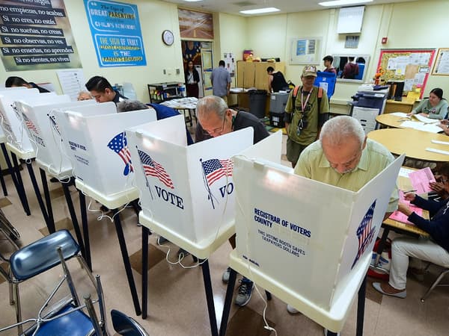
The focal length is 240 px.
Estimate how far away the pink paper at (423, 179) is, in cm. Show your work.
Edges: (418, 169), (427, 193)
True span ≈ 22.2 cm
Apparent span = √((427 − 418)² + (193 − 169)²) = 26 px
Distance from the camera = focal length × true span / apparent span = 240 × 22.2 / 26 = 204.9 cm
